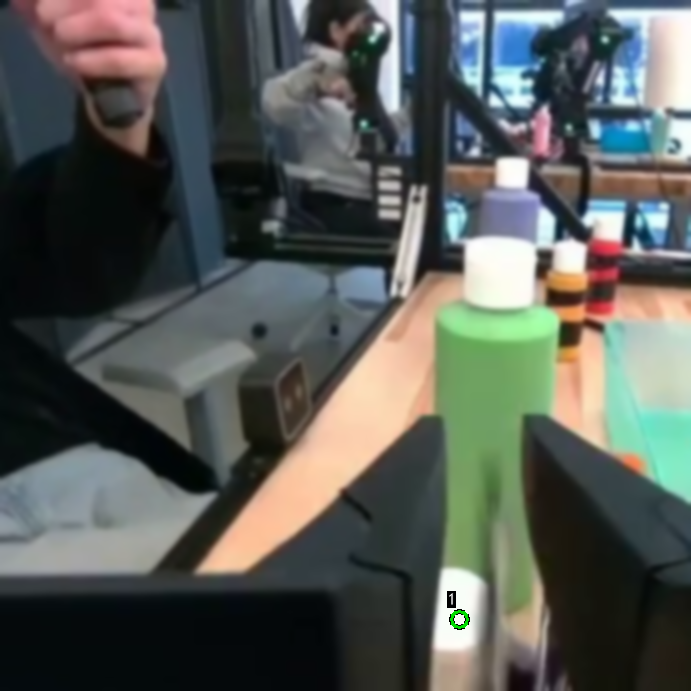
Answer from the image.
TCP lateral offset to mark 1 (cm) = left by 0.5
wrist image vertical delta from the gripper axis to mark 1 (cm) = down by 6.1
